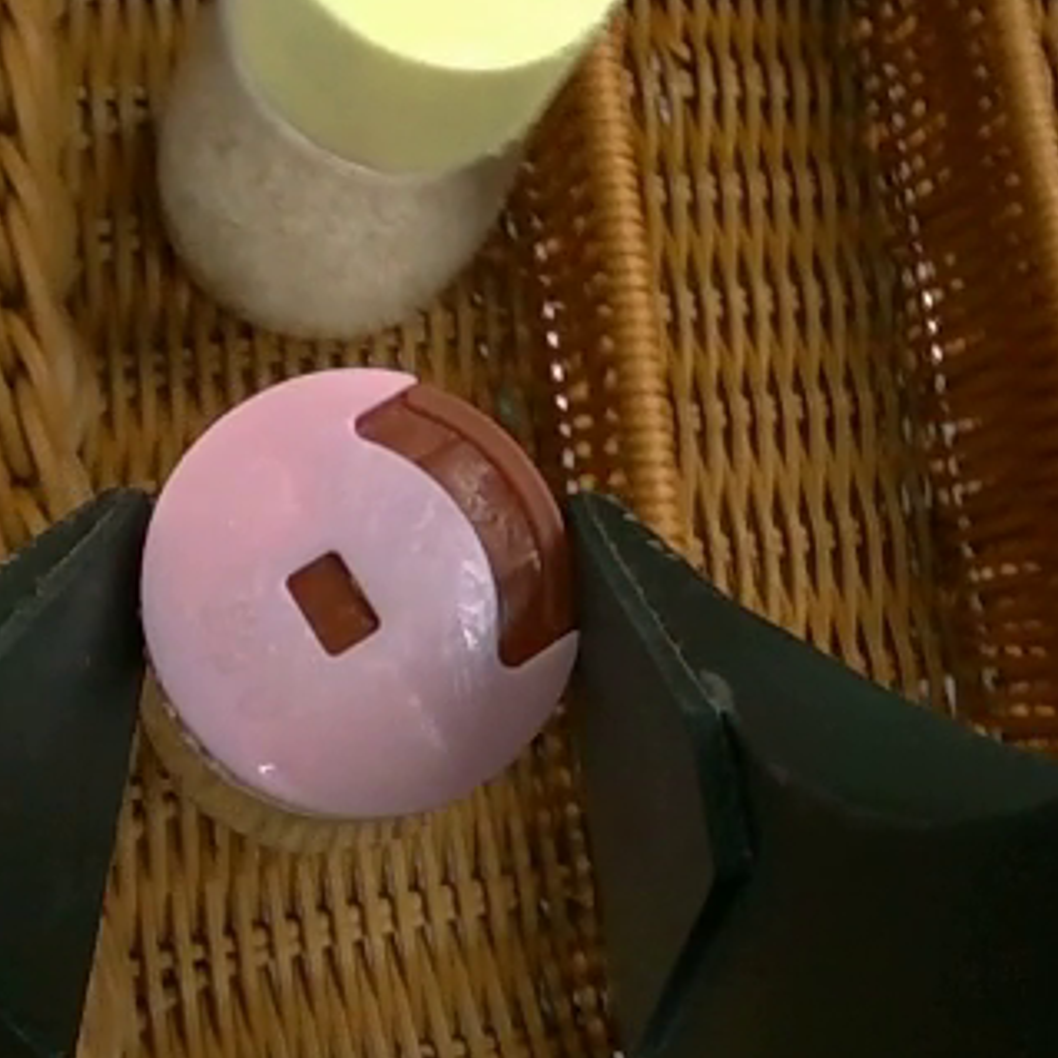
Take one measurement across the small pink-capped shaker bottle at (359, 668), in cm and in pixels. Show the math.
Physical size ≈ 4.9 cm
Edge pixels: (331, 371), (375, 830)
Apparent size = √((375 - 331)² + (830 - 371)²) = 461 px
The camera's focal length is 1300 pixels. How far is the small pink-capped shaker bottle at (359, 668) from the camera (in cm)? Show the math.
Distance from the camera = focal length · physical size / apparent size = 1300 · 4.9 / 461 = 13.8 cm
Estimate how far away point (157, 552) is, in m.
0.137
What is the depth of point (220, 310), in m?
0.245
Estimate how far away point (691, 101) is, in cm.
27.8
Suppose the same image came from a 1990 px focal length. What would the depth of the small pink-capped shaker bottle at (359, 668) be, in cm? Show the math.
Distance from the camera = focal length · physical size / apparent size = 1990 · 4.9 / 461 = 21.2 cm
